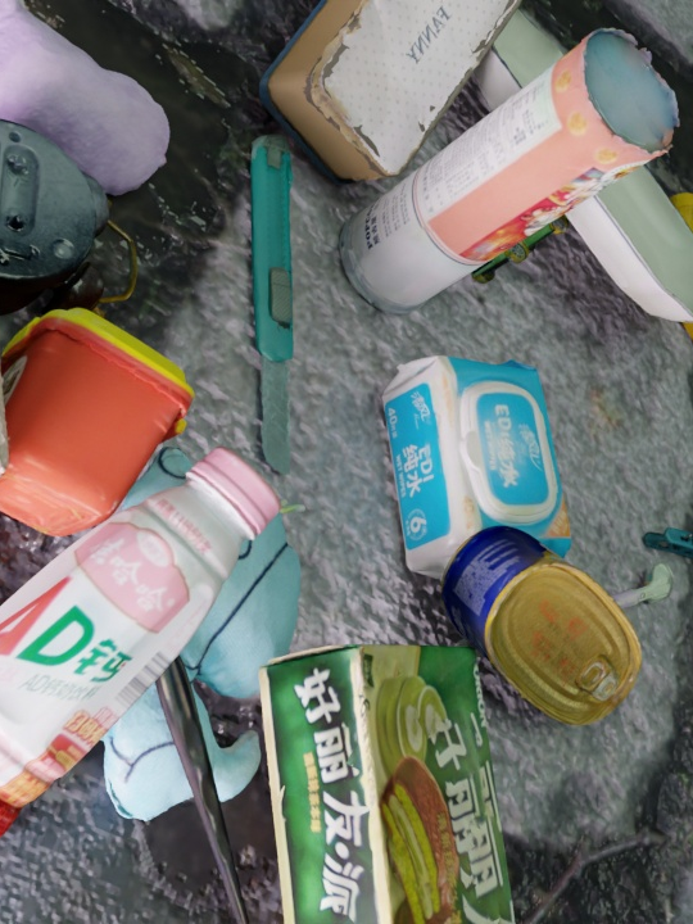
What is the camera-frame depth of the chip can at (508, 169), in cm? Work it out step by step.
Edges: (358, 291), (656, 70)
True size across the line of sight ≈ 20.7 cm
Size in pixels = √((656 − 358)² + (291 − 70)²) = 371 px
Focal length ≈ 1180 px
Distance from the camera = focal length × true size / size in pixels = 1180 × 20.7 / 371 = 65.8 cm
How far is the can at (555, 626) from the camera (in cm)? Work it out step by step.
Edges: (464, 544), (622, 701)
True size across the line of sight ≈ 12.6 cm
Size in pixels = √((622 − 464)² + (701 − 544)²) = 223 px
Distance from the camera = focal length × true size / size in pixels = 1180 × 12.6 / 223 = 66.7 cm
